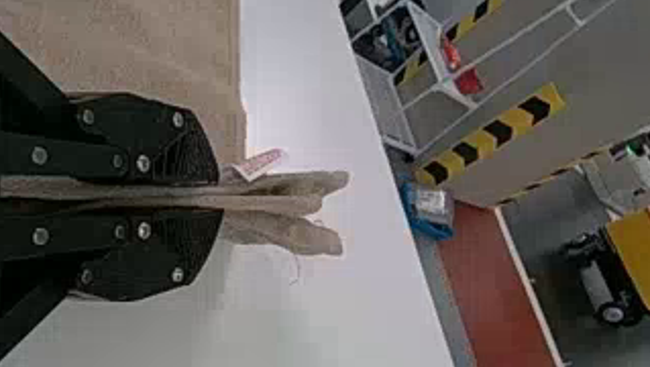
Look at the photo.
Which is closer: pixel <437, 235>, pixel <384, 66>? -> pixel <437, 235>
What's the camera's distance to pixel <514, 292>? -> about 2.56 metres
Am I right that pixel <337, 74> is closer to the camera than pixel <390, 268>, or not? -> no
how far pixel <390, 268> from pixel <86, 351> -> about 0.26 metres
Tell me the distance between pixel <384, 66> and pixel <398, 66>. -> about 0.11 metres
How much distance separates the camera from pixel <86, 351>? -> about 0.23 metres
